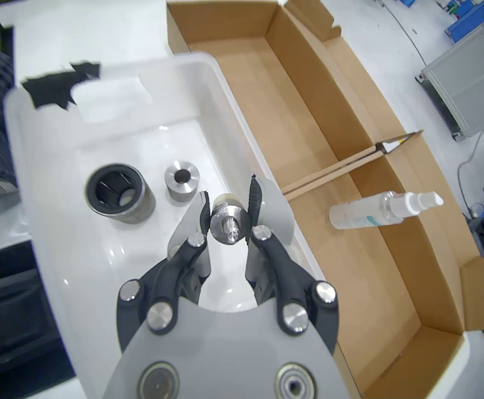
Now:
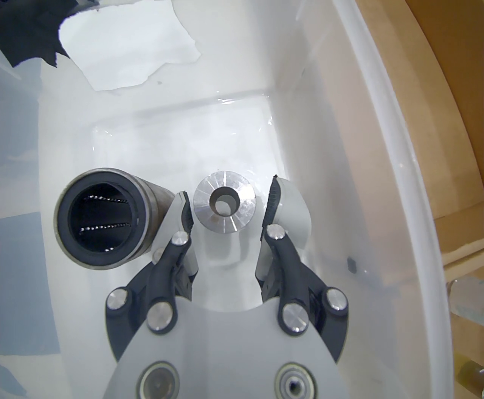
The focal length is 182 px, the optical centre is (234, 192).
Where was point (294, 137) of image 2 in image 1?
[216, 141]
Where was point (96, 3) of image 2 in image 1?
[99, 78]
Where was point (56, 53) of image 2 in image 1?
[68, 101]
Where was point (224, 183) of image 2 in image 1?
[180, 166]
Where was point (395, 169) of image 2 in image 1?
[249, 142]
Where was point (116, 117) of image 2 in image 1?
[93, 141]
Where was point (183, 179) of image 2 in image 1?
[150, 176]
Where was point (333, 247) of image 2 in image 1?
[246, 193]
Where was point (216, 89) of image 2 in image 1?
[163, 118]
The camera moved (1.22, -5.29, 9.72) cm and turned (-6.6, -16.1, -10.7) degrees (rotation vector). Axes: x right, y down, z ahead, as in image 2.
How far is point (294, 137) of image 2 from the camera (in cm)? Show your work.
Match in image 1: (216, 141)
Lens distortion: small
Corrected for the turn = (216, 141) rotated by (6.6, 16.1, 10.7) degrees = (280, 119)
Disparity in y = 119 - 137 = -18 px
Pixels from centre = 119 - 192 = -73 px
Depth = (focal length * move down - pixels from centre * move ahead) / disparity = (182 * (-5.29) - (-73) * 9.72) / (-18) = (-962.78 - (-709.56)) / (-18) = -253.22 / (-18) = 14.1 cm
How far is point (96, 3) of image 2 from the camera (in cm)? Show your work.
Match in image 1: (99, 78)
Lens distortion: too large to triangulate
Estimated depth ~ 7.7 cm
